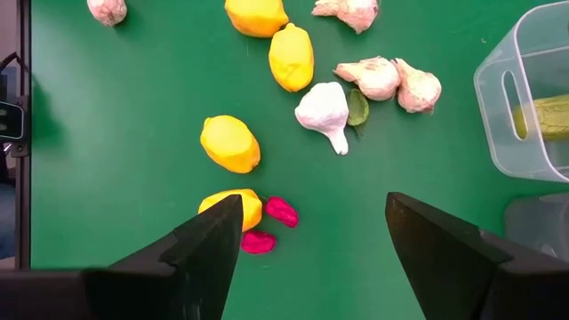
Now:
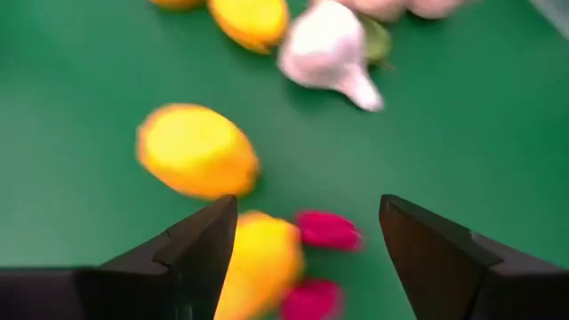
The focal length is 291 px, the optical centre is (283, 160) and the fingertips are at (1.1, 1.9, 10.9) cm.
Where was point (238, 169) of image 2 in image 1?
[247, 163]
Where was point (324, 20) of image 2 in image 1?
[326, 97]
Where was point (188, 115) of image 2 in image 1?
[230, 125]
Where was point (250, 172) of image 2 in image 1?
[253, 165]
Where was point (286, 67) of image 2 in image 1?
[296, 112]
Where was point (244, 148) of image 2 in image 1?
[254, 153]
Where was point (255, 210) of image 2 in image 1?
[248, 188]
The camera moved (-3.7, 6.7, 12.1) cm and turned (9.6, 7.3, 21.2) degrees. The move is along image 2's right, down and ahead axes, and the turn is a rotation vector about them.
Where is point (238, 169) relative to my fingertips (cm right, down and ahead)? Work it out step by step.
Match in image 1: (247, 163)
Lens distortion: small
Without the rotation = (247, 163) rotated by (-9.6, -7.3, -21.2) degrees = (221, 232)
Parallax in y = 232 - 169 = 63 px
Pixels from centre = 232 - 160 = 72 px
Depth = (focal length * move down - pixels from centre * move ahead) / parallax = (291 * 6.7 - 72 * 12.1) / 63 = (1949.7 - 871.2) / 63 = 1078.5 / 63 = 17.1 cm
Right of the camera = (x - centre x) * depth / focal length = (238 - 283) * 17.1 / 291 = -2.6 cm
Down from the camera = (y - centre y) * depth / focal length = (169 - 160) * 17.1 / 291 = 0.5 cm
From the fingertips = (right, down, depth) - fingertips = (-2.6, 0.5, 17.1) - (1.1, 1.9, 10.9) = (-3.7, -1.4, 6.2) cm
Is that point where the fingertips would close? no
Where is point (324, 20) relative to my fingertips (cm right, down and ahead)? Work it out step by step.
Match in image 1: (326, 97)
Lens distortion: small
Without the rotation = (326, 97) rotated by (-9.6, -7.3, -21.2) degrees = (273, 142)
Parallax in y = 142 - 20 = 122 px
Pixels from centre = 142 - 160 = -18 px
Depth = (focal length * move down - pixels from centre * move ahead) / parallax = (291 * 6.7 - (-18) * 12.1) / 122 = (1949.7 - (-217.8)) / 122 = 2167.5 / 122 = 17.8 cm
Right of the camera: about 2.6 cm
Down from the camera: about -8.7 cm
From the fingertips = (right, down, depth) - fingertips = (2.6, -8.7, 17.8) - (1.1, 1.9, 10.9) = (1.5, -10.6, 6.9) cm
Is that point where the fingertips would close? no
